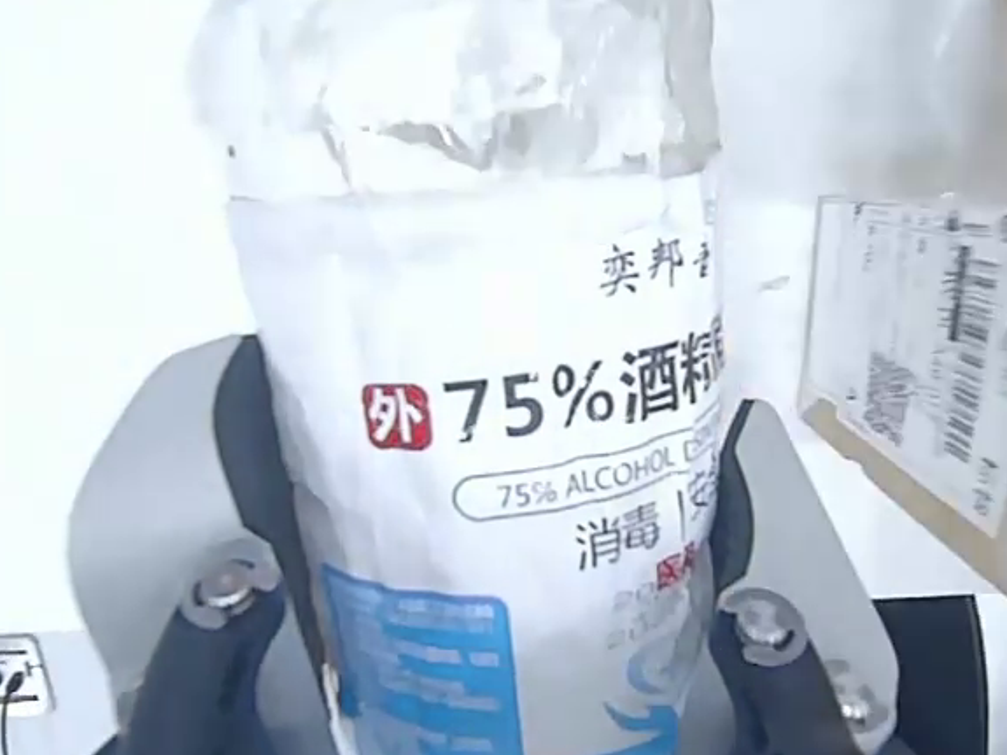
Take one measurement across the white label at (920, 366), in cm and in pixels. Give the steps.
Actual span ≈ 8.1 cm
Edge pixels: (910, 474), (936, 202)
Apparent span = √((936 - 910)² + (474 - 202)²) = 273 px
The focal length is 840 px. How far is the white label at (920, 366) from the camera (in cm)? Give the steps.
Distance = focal length · actual span / apparent span = 840 · 8.1 / 273 = 24.9 cm
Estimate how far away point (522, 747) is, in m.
0.113
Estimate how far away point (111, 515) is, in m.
0.098
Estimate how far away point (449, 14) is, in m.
0.085
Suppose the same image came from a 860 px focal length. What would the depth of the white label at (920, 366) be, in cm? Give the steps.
Distance = focal length · actual span / apparent span = 860 · 8.1 / 273 = 25.5 cm
